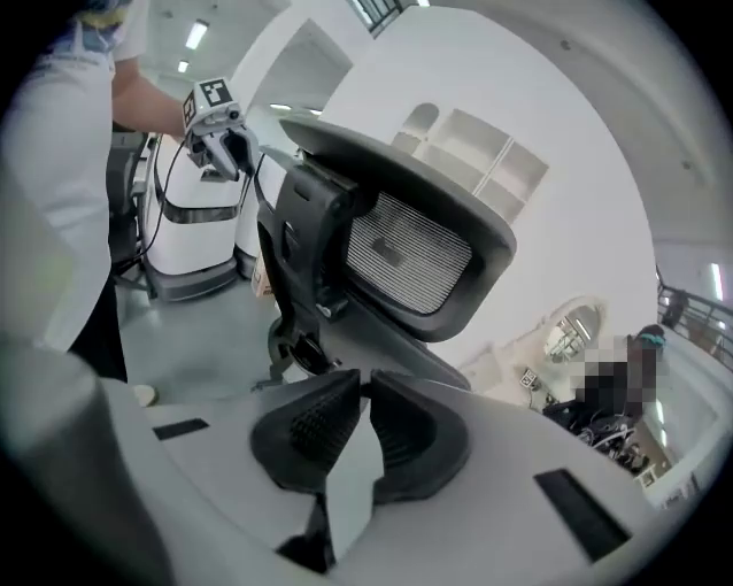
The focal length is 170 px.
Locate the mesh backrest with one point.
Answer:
(401,246)

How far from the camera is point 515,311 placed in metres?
1.037

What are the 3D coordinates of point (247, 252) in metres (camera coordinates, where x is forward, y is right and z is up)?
(1.189, -0.934, 0.318)

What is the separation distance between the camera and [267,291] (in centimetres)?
128.2

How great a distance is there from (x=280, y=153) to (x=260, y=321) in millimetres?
1181

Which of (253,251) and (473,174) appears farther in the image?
(253,251)

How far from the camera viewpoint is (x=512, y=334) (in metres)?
1.088

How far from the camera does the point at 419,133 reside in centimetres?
83.6

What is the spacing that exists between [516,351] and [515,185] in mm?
1194

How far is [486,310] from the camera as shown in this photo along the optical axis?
3.649 ft

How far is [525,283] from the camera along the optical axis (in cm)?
95.7

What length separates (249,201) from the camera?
3.449 ft

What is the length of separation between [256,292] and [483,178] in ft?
5.644

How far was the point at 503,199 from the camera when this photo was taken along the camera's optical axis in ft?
2.717

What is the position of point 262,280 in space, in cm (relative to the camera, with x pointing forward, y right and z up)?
(118.3, -77.7, 8.9)

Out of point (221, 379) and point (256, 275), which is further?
point (256, 275)

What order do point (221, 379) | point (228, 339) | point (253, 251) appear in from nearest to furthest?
1. point (221, 379)
2. point (228, 339)
3. point (253, 251)

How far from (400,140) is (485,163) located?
603mm
